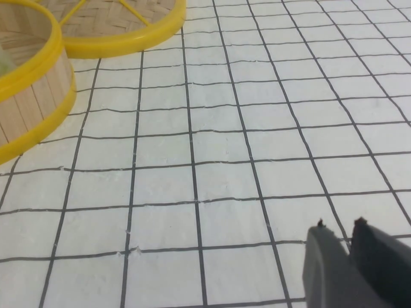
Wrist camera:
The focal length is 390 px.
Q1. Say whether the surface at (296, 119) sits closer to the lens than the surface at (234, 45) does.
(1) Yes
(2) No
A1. (1) Yes

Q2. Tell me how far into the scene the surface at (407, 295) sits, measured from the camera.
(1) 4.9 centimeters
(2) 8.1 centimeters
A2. (2) 8.1 centimeters

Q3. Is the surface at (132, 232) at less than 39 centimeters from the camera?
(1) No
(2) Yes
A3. (2) Yes

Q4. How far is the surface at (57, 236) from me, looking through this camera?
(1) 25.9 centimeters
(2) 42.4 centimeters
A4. (1) 25.9 centimeters

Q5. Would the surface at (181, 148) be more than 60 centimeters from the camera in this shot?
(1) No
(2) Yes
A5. (1) No

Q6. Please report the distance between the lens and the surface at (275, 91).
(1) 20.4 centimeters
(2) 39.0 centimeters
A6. (2) 39.0 centimeters

